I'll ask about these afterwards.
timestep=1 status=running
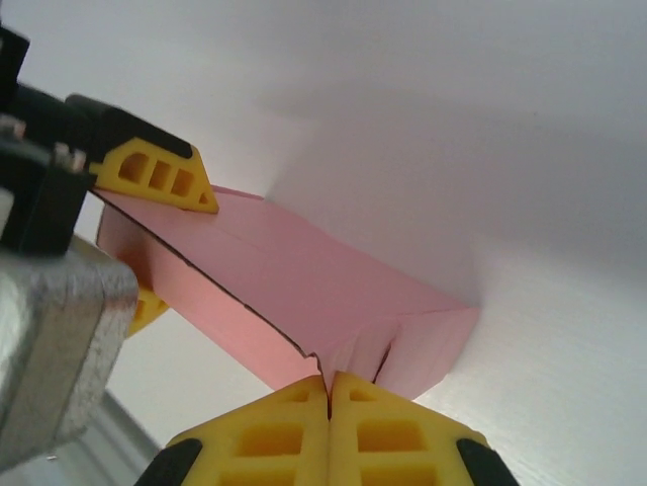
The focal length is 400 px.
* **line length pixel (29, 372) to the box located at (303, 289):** 7 centimeters
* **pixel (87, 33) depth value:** 40 centimeters
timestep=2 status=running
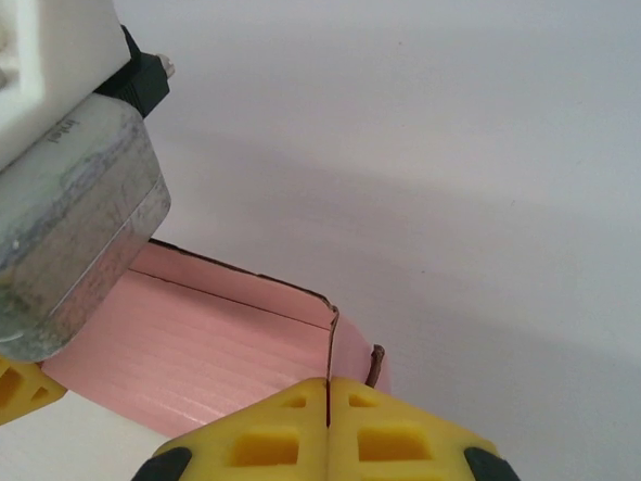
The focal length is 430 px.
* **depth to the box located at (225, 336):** 13 centimeters
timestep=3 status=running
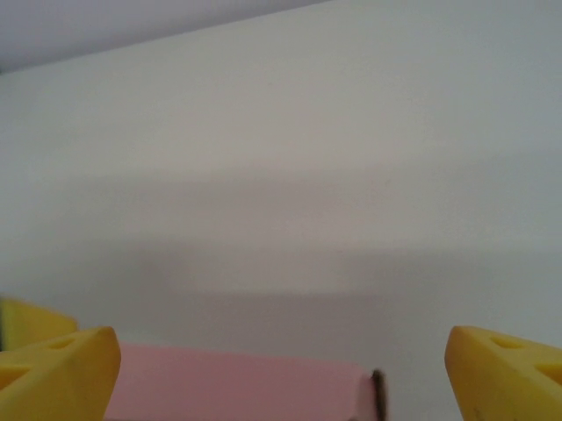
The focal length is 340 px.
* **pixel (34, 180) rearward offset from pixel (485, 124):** 13 centimeters
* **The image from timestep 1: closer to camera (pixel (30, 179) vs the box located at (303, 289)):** pixel (30, 179)
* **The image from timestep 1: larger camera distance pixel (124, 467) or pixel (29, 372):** pixel (124, 467)
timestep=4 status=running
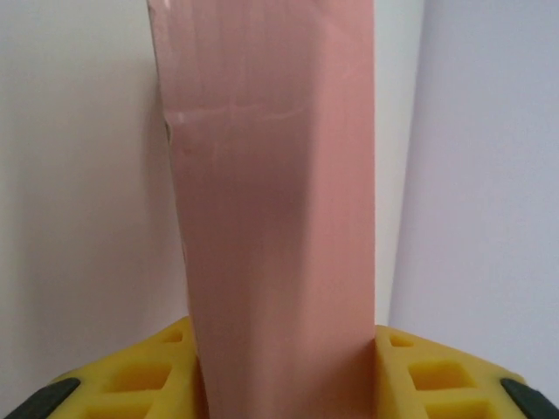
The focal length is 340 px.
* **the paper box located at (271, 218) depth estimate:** 6 centimeters
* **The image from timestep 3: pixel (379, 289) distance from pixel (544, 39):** 31 centimeters
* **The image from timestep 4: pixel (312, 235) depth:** 6 centimeters
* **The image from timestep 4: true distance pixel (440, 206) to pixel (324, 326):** 47 centimeters
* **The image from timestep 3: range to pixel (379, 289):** 24 centimeters
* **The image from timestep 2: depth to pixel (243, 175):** 32 centimeters
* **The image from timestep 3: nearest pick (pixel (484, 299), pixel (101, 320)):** pixel (484, 299)
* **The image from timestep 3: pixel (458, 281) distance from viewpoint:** 23 centimeters
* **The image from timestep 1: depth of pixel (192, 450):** 6 centimeters
